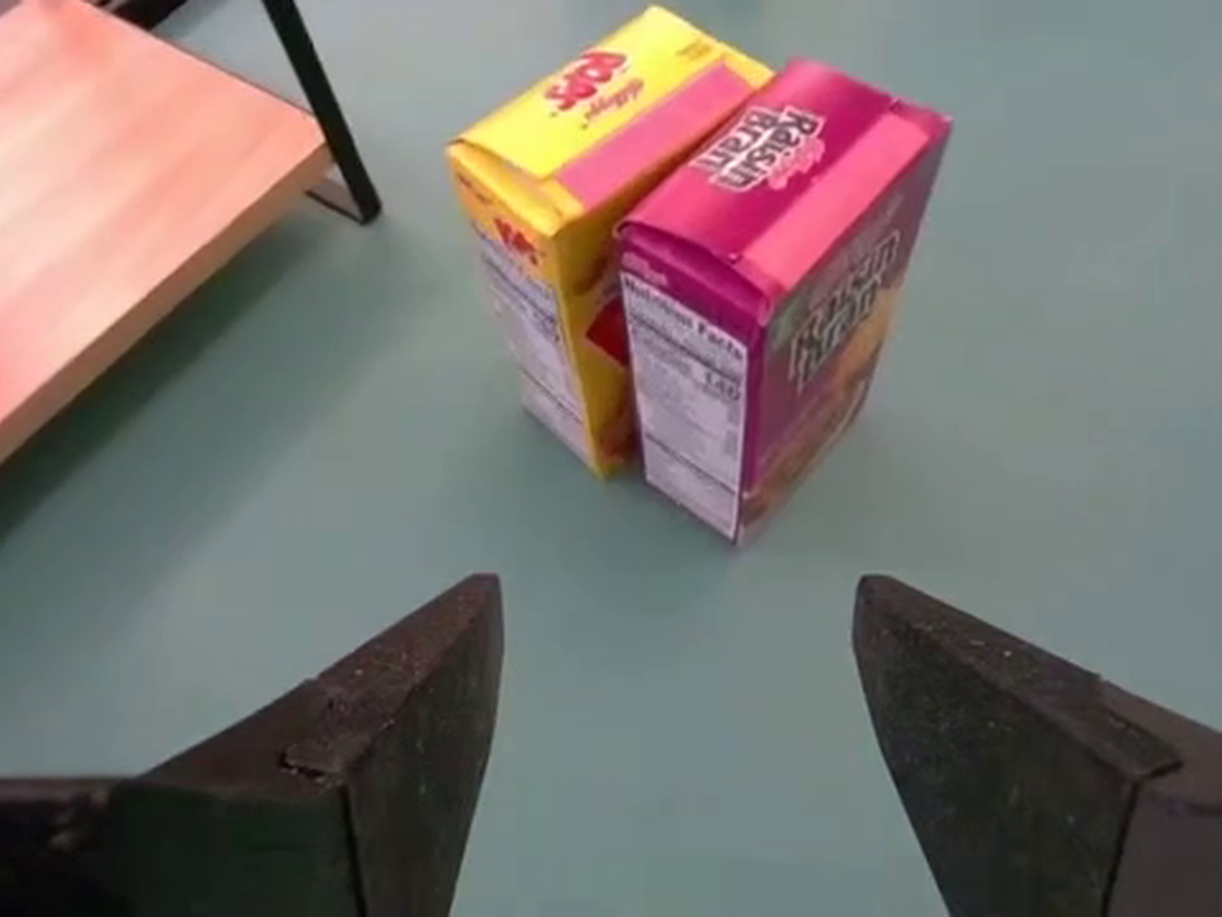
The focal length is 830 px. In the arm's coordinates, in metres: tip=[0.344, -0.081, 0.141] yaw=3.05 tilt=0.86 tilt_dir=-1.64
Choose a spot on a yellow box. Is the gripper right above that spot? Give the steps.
Yellow box: pixel (574, 151)
Going straight down, the gripper lands at: (658, 783)
Gap right in the picture ≈ -0.018 m
Gap up in the picture ≈ 0.118 m
Picture right, in the arm's axes = (cos(yaw), sin(yaw)) = (cos(3.05), sin(3.05)) = (-0.996, 0.091)
Picture up, in the arm's axes = (-sin(yaw), cos(yaw)) = (-0.091, -0.996)
Move = gap right × picture right + gap up × picture up = -0.018 × (-0.996, 0.091) + 0.118 × (-0.091, -0.996) = (0.007, -0.119) m
Target = tip + move = (0.344, -0.081) + (0.007, -0.119) = (0.351, -0.200) m
Distance to move = √(0.007² + (-0.119)²) = 0.119 m
Lined up (within 0.02 m)? 0.119 ≥ 0.02, so no
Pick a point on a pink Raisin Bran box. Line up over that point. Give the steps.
Pink Raisin Bran box: pixel (770, 233)
Going straight down, the gripper lands at: (658, 783)
Gap right in the picture ≈ 0.024 m
Gap up in the picture ≈ 0.089 m
Picture right, in the arm's axes = (cos(yaw), sin(yaw)) = (cos(3.05), sin(3.05)) = (-0.996, 0.091)
Picture up, in the arm's axes = (-sin(yaw), cos(yaw)) = (-0.091, -0.996)
Move = gap right × picture right + gap up × picture up = 0.024 × (-0.996, 0.091) + 0.089 × (-0.091, -0.996) = (-0.032, -0.086) m
Target = tip + move = (0.344, -0.081) + (-0.032, -0.086) = (0.312, -0.167) m
Distance to move = √((-0.032)² + (-0.086)²) = 0.092 m
Lined up before the move (within 0.02 m)? 0.092 ≥ 0.02, so no
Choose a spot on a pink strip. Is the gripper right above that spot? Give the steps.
Pink strip: pixel (668, 126)
Going straight down, the gripper lands at: (658, 783)
Gap right in the picture ≈ 0.004 m
Gap up in the picture ≈ 0.126 m
Picture right, in the arm's axes = (cos(yaw), sin(yaw)) = (cos(3.05), sin(3.05)) = (-0.996, 0.091)
Picture up, in the arm's axes = (-sin(yaw), cos(yaw)) = (-0.091, -0.996)
Move = gap right × picture right + gap up × picture up = 0.004 × (-0.996, 0.091) + 0.126 × (-0.091, -0.996) = (-0.015, -0.125) m
Target = tip + move = (0.344, -0.081) + (-0.015, -0.125) = (0.329, -0.206) m
Distance to move = √((-0.015)² + (-0.125)²) = 0.126 m
Lined up (within 0.02 m)? 0.126 ≥ 0.02, so no
